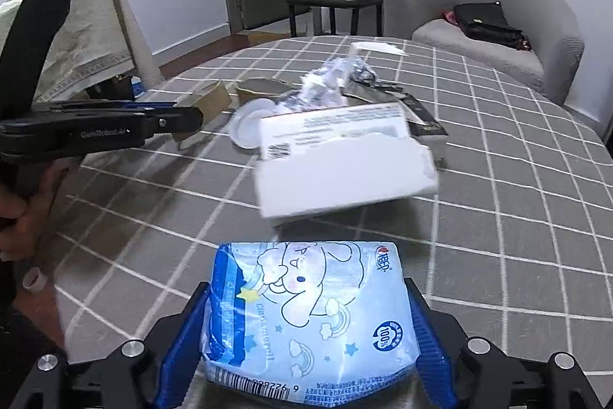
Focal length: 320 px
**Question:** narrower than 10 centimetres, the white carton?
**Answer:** yep

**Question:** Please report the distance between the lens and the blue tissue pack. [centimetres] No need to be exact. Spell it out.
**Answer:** ten centimetres

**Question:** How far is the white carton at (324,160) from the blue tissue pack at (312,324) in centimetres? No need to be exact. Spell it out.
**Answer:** six centimetres

